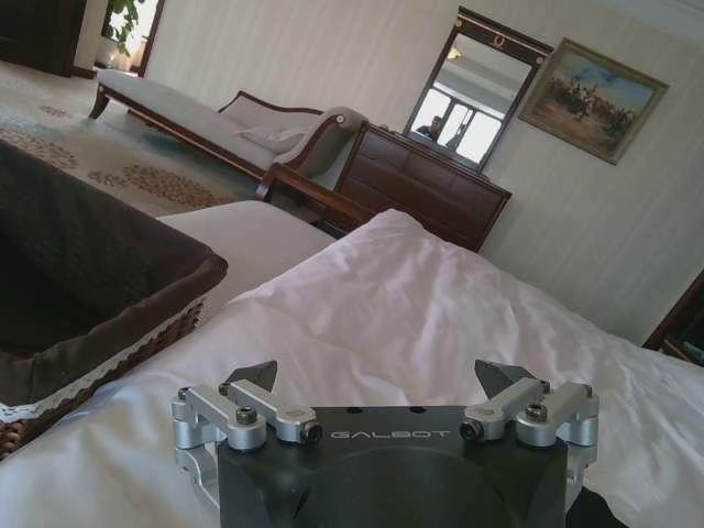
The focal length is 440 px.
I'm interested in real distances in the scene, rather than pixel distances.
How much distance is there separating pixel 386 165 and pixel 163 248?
2.61 m

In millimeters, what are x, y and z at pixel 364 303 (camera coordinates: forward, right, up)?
(731, 17, -56)

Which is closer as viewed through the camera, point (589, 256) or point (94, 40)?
point (589, 256)

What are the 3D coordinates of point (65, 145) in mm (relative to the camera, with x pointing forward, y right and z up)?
(2475, -1664, 713)

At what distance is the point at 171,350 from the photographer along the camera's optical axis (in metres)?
0.41

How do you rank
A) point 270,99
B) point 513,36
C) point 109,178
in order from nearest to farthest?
point 109,178
point 513,36
point 270,99

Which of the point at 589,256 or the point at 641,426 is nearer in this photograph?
the point at 641,426

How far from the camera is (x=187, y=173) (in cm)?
296.1

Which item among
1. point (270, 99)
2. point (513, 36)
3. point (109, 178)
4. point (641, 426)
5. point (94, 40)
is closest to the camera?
point (641, 426)

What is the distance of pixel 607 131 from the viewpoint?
10.210 ft

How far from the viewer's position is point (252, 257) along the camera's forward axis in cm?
117.4

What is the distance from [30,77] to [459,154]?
3.38 metres

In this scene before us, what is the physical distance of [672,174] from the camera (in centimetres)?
309.1

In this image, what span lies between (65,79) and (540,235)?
427.0 cm

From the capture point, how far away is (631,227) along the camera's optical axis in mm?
3225

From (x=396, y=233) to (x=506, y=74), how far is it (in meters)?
2.43

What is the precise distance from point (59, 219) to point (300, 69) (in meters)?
3.26

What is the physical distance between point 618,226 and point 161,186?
3204mm

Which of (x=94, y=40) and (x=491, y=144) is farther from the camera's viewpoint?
(x=94, y=40)

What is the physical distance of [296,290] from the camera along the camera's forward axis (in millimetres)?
636

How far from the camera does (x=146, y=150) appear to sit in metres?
3.05

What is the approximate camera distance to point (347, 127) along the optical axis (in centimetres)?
287.4

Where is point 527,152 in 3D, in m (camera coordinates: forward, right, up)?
(3.261, 1.302, 0.884)
